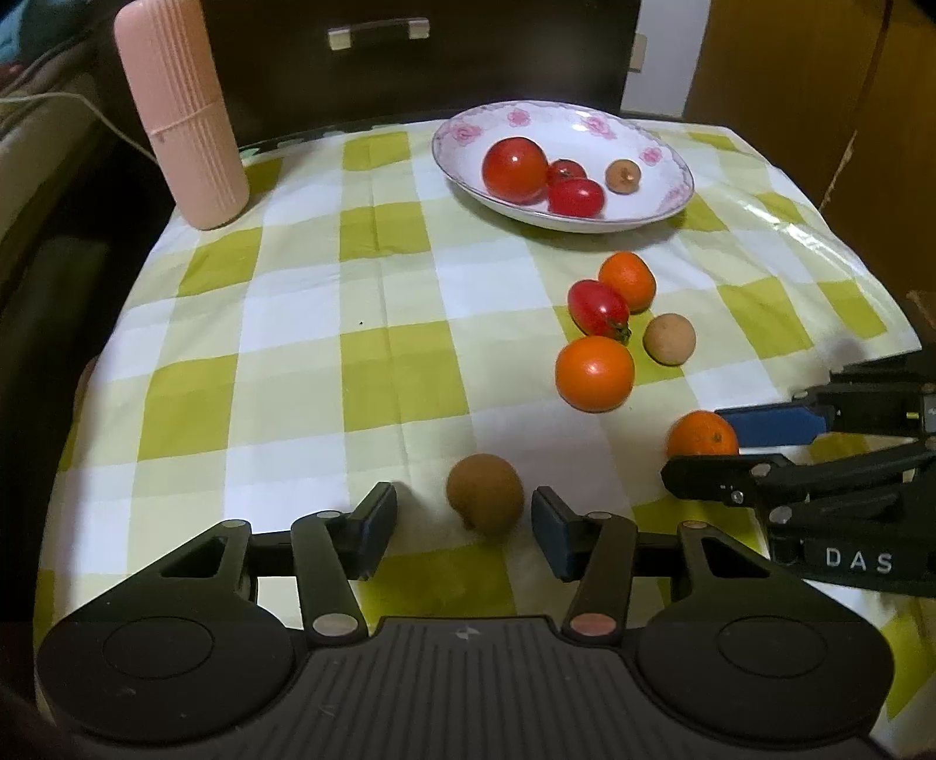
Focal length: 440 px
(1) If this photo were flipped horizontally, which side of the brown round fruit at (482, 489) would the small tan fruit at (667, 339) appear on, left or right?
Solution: left
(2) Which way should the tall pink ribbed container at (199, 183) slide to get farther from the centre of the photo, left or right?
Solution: left
